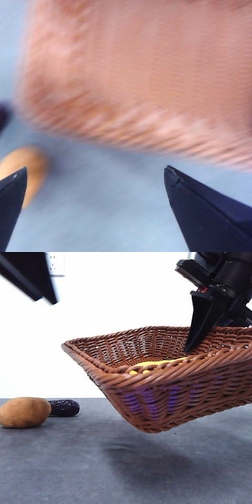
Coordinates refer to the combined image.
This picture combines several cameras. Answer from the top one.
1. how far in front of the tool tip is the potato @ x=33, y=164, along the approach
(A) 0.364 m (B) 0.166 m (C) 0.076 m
(B)
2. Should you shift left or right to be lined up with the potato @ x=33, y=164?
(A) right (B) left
(B)
